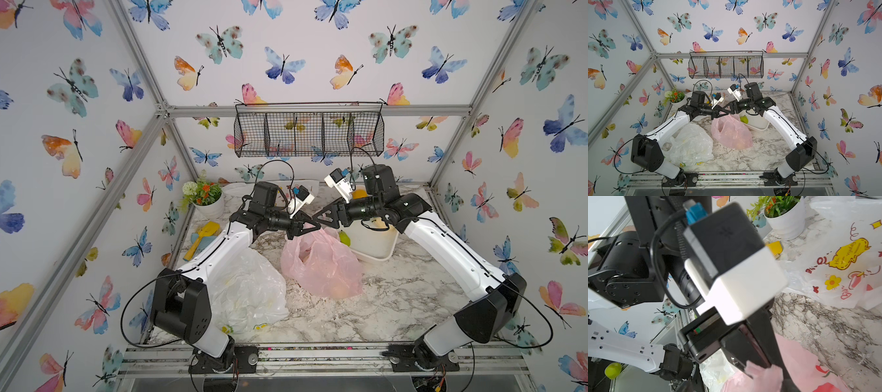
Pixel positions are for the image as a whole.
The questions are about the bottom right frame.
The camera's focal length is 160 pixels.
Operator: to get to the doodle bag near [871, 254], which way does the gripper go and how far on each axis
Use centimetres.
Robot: right 28.8, then up 2.3, then forward 27.5
